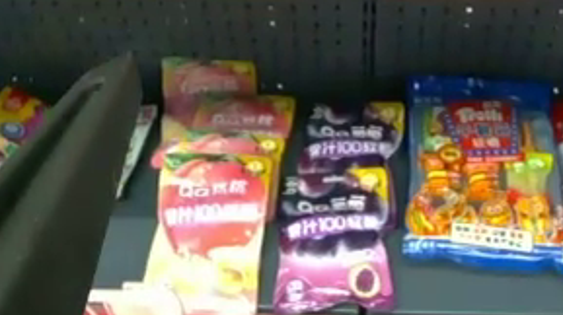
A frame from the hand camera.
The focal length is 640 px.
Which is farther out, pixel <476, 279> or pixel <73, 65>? pixel <73, 65>
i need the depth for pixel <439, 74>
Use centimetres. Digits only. 72.1
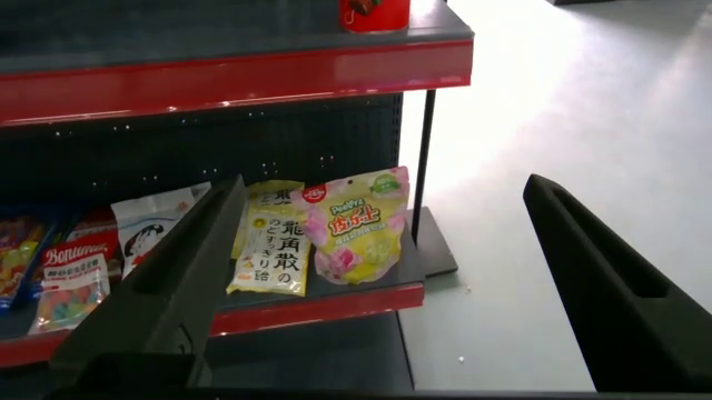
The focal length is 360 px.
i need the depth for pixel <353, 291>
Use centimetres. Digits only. 62.6
